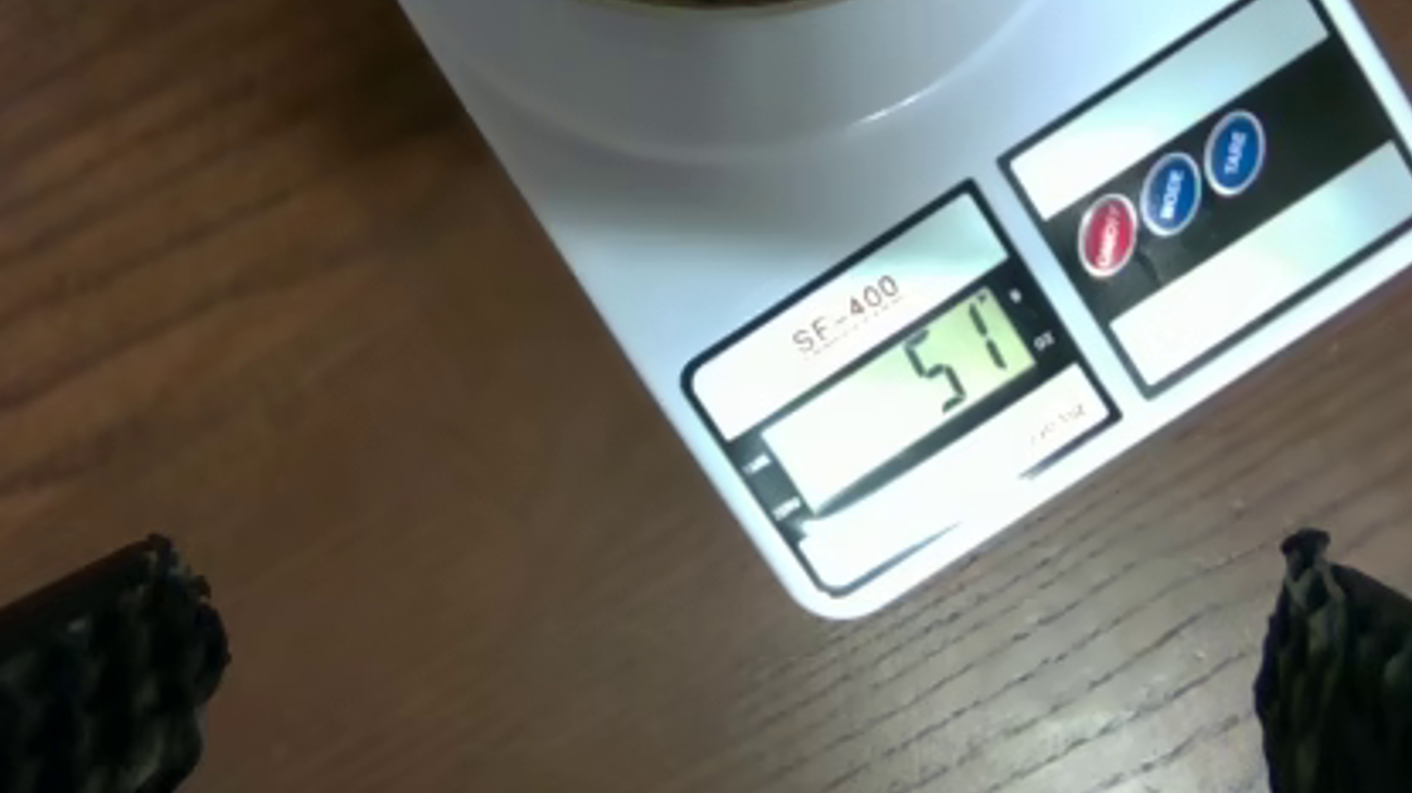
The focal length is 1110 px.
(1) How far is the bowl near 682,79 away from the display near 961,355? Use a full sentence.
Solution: The bowl near 682,79 and the display near 961,355 sit about 8.0cm from each other.
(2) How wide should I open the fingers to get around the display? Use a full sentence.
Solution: Measured across, the display comes to 1.7cm.
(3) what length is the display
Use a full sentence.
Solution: The actual length of the display is close to 5.1cm.
